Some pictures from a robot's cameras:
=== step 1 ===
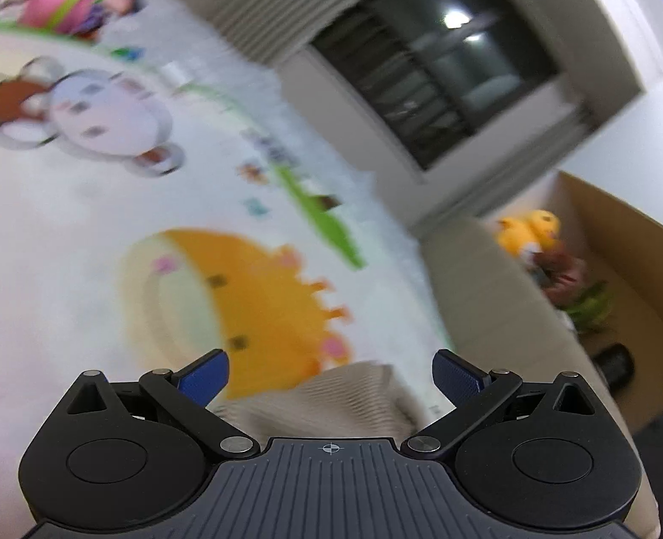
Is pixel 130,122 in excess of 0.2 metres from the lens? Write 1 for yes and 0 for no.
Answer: 1
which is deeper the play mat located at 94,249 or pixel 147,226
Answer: pixel 147,226
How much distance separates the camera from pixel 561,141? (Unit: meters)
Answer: 1.675
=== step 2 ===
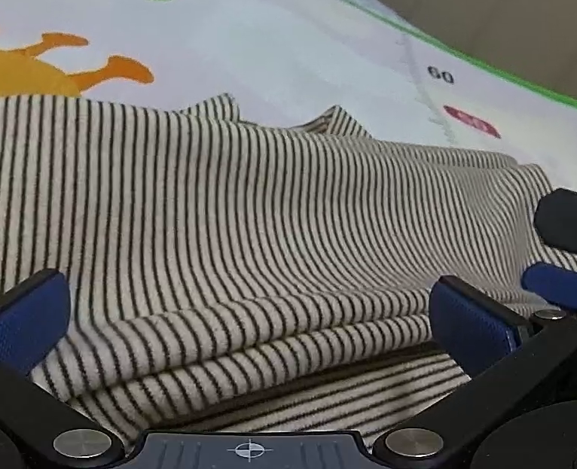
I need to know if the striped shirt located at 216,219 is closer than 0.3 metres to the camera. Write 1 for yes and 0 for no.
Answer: 1
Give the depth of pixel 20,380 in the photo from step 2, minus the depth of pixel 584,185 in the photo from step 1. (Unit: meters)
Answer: -0.968
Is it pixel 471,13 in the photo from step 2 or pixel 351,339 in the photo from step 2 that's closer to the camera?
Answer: pixel 351,339 in the photo from step 2
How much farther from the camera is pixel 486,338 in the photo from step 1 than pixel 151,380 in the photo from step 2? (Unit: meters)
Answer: 0.679
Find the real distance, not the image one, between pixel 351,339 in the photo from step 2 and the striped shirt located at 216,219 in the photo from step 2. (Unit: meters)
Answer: 0.055
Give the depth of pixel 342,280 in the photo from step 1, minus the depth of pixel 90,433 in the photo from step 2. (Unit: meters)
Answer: 0.421
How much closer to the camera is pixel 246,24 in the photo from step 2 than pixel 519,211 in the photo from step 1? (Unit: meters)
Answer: 0.906
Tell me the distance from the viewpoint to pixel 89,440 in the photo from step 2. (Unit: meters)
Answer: 0.064
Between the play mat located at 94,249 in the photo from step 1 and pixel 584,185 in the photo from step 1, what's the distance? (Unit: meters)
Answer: 1.598
